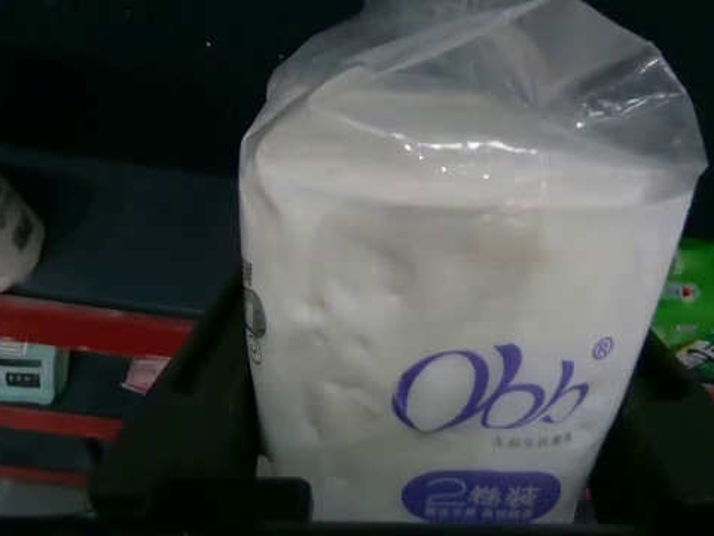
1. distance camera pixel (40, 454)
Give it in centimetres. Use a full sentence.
In this image, the depth of pixel (40, 454) is roughly 113.0 centimetres.
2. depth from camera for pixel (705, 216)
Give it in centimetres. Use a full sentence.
Measured from the camera, pixel (705, 216) is 51.1 centimetres away.
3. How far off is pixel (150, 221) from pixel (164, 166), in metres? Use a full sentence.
The distance separating pixel (164, 166) and pixel (150, 221) is roughly 0.065 metres.
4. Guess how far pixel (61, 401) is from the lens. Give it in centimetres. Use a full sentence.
Pixel (61, 401) has a depth from the camera of 73.1 centimetres.
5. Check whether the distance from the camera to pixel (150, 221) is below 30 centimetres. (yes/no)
no
